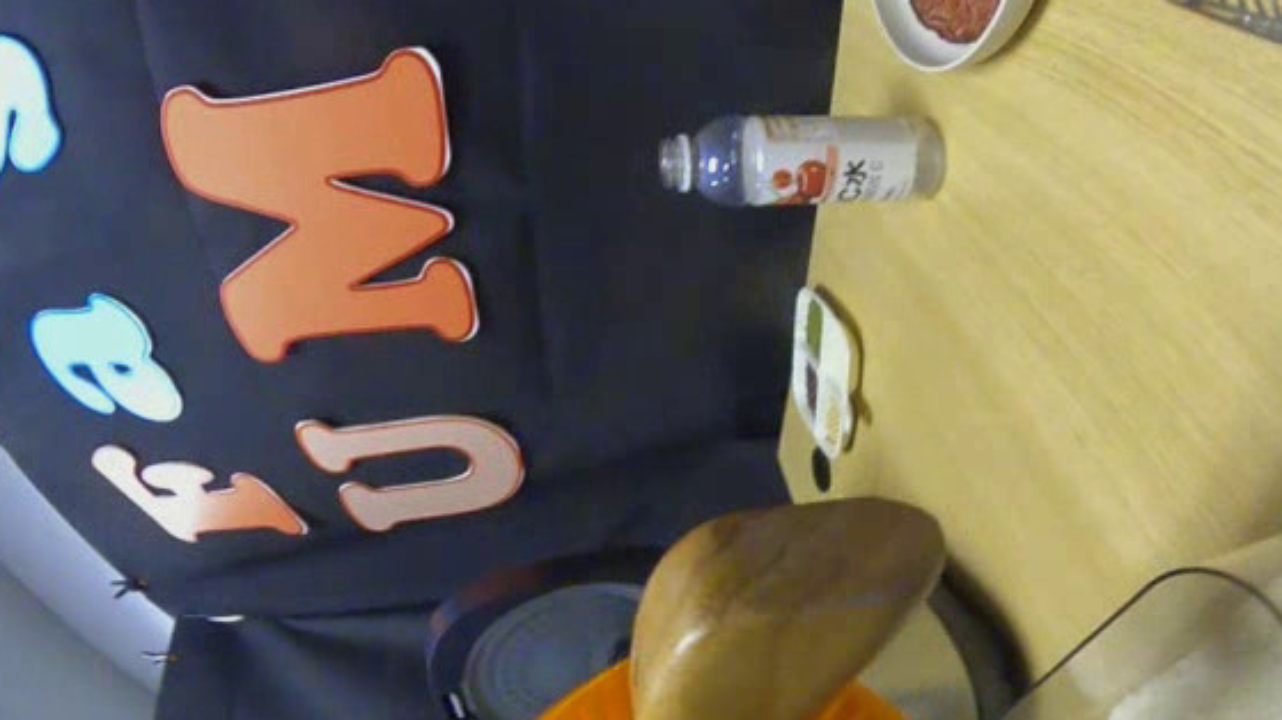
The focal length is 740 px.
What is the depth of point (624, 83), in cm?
66.3
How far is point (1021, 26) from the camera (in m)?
0.37
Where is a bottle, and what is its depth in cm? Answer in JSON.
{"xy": [755, 157], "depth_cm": 45.4}
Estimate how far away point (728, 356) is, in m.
0.93
